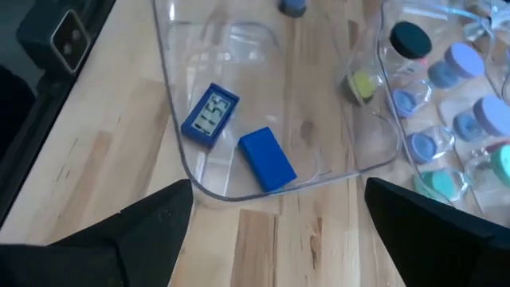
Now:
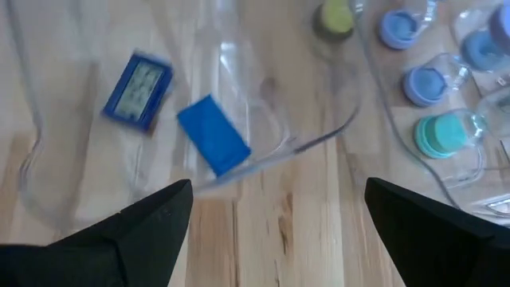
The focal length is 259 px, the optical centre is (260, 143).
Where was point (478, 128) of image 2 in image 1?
[465, 183]
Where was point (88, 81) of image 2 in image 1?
[166, 99]
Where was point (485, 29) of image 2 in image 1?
[471, 112]
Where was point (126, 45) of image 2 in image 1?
[199, 77]
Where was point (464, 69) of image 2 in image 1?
[453, 138]
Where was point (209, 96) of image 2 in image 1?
[267, 127]
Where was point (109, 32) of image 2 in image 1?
[187, 64]
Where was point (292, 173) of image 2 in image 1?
[322, 200]
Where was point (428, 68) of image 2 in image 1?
[424, 135]
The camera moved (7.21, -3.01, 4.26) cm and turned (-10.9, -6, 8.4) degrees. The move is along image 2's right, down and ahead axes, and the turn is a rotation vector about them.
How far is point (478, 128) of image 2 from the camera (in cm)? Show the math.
Same point in image 1: (465, 183)
Lens distortion: small
Without the rotation = (465, 183) rotated by (10.9, 6, -8.4) degrees = (514, 100)
Parallax in x = 514 - 478 = 36 px
Pixels from centre = 514 - 260 = 254 px
Depth = (focal length * move right - pixels from centre * move ahead) / parallax = (259 * 7.21 - 254 * 4.26) / 36 = (1867.39 - 1082.04) / 36 = 785.35 / 36 = 21.8 cm
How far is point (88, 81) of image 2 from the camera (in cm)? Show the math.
Same point in image 1: (166, 99)
Lens distortion: small
Without the rotation = (166, 99) rotated by (10.9, 6, -8.4) degrees = (183, 61)
Parallax in x = 183 - 88 = 95 px
Pixels from centre = 183 - 260 = -77 px
Depth = (focal length * move right - pixels from centre * move ahead) / parallax = (259 * 7.21 - (-77) * 4.26) / 95 = (1867.39 - (-328.02)) / 95 = 2195.41 / 95 = 23.1 cm
